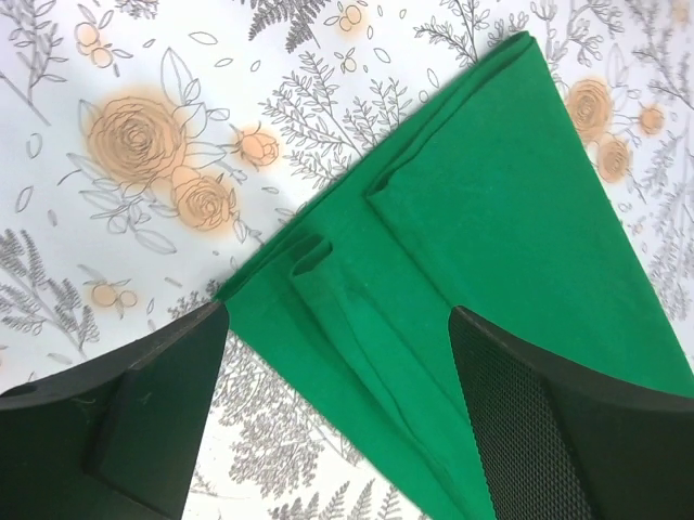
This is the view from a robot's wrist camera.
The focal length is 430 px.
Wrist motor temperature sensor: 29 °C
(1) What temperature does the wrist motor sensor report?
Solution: 29 °C
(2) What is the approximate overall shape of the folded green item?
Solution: Roughly rectangular
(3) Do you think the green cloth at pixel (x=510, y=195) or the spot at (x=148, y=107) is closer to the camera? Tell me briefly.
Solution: The spot at (x=148, y=107).
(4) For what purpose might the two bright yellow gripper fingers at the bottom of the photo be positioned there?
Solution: The two gripper fingers are black, not bright yellow.
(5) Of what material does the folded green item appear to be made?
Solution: Fabric
